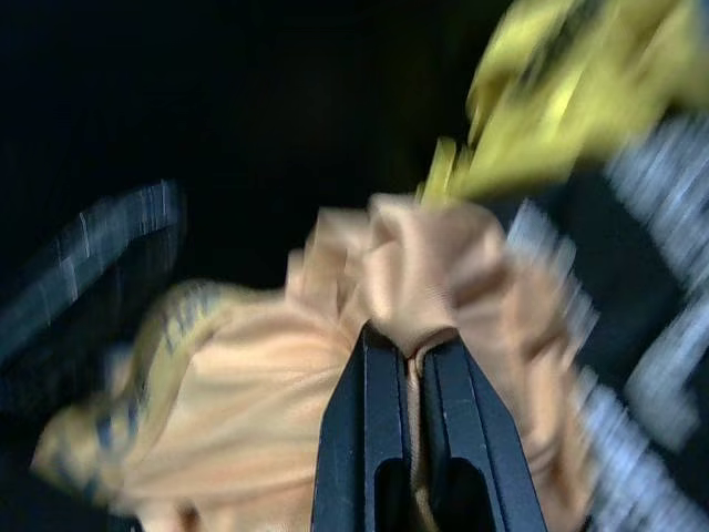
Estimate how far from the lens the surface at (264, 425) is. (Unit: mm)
The camera is 112mm from the surface at (264, 425).

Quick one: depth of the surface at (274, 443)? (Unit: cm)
I'd estimate 10.8cm.

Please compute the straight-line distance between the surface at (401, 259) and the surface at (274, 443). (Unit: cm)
Straight line: 5.4cm.

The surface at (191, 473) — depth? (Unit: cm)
Somewhere near 11.4cm.

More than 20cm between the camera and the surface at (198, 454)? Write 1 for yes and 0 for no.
0

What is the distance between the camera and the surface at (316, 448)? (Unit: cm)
Maybe 10.2cm.

